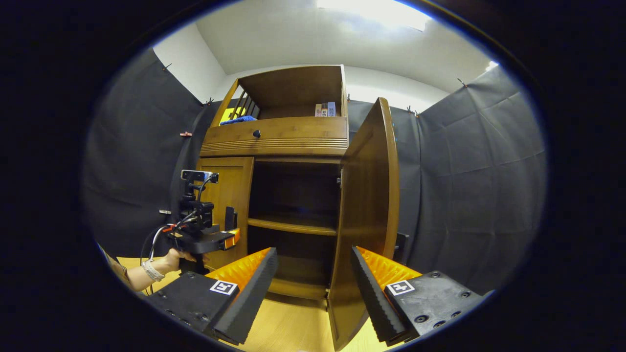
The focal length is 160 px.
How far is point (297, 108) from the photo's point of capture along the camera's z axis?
3.065ft

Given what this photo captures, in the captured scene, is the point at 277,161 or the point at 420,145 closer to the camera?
the point at 277,161

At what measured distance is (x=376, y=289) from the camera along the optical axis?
0.067 meters

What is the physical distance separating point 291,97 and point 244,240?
35.95 inches

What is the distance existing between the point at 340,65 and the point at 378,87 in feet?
3.321

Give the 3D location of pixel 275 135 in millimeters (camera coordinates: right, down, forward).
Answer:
(-125, -160, 472)

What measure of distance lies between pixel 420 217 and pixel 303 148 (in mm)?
932

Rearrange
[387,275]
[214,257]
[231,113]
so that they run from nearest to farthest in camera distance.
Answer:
[387,275]
[214,257]
[231,113]

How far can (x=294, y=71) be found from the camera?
2.032 ft

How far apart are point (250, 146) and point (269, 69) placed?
6.439ft

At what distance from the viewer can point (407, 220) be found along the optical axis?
87.4 cm

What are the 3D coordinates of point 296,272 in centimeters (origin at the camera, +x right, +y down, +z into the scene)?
(-8.4, 49.0, 61.1)

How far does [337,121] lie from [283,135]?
0.576 ft

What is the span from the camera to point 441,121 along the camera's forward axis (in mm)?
759

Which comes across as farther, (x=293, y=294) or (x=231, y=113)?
(x=231, y=113)

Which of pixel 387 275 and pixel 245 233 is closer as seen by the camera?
pixel 387 275

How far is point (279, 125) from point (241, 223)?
1.226 feet

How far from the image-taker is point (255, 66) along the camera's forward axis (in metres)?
1.596

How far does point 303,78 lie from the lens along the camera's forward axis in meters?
0.677

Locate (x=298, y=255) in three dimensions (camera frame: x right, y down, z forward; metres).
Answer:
(-0.084, 0.451, 0.731)

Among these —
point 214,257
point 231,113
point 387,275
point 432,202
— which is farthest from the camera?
point 231,113

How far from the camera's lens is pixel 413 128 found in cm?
98.2

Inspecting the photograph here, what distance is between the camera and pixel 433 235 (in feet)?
2.339
